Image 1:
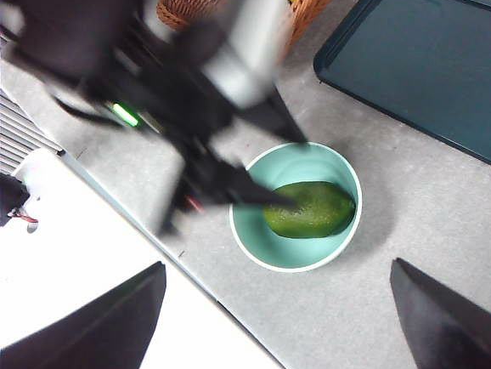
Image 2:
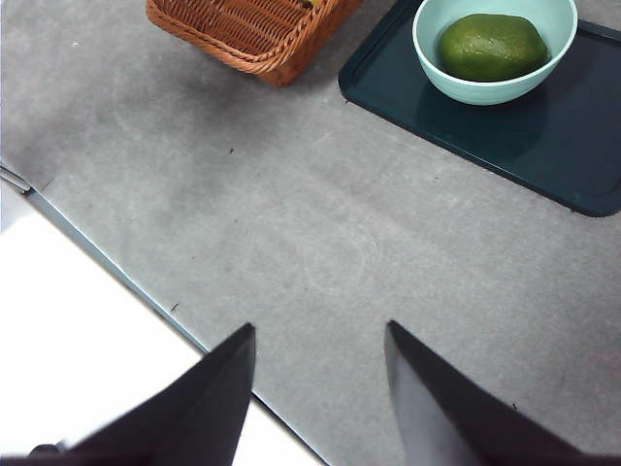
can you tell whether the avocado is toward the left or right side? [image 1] Right
